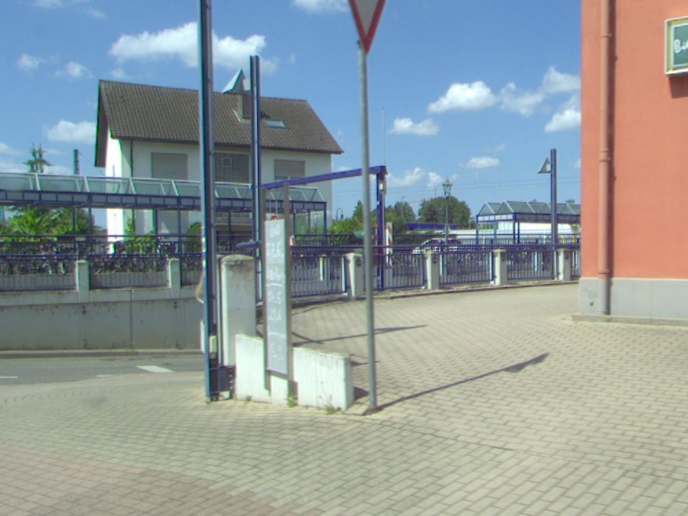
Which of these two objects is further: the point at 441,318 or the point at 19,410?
the point at 441,318

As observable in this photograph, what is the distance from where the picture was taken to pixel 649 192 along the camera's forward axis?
327 inches

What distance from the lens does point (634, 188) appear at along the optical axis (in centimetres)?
845

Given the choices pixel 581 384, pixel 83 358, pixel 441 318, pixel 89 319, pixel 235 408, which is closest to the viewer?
pixel 581 384

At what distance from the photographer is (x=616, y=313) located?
8530 millimetres

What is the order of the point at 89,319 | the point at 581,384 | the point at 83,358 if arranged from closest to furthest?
the point at 581,384
the point at 83,358
the point at 89,319

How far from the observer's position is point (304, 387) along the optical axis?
22.2 feet

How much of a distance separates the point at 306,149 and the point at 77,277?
22.9m

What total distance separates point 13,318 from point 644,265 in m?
18.4

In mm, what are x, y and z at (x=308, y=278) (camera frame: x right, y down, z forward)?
(-633, 382, 14379)

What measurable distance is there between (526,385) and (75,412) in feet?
16.8

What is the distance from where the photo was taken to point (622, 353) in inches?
274

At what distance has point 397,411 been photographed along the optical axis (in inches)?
232

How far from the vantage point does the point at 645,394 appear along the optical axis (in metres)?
5.63

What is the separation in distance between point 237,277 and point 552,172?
14230 mm

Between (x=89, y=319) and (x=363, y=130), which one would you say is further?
(x=89, y=319)

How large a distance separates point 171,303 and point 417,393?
18.4m

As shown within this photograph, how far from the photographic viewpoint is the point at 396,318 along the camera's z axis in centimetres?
1113

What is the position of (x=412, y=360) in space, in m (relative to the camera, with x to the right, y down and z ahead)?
(0.72, 1.02, 7.51)

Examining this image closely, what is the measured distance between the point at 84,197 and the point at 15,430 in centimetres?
1827

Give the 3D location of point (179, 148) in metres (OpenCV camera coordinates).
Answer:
(-8.72, -5.73, 42.27)

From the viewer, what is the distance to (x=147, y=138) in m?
40.9

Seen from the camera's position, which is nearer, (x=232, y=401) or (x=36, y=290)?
(x=232, y=401)
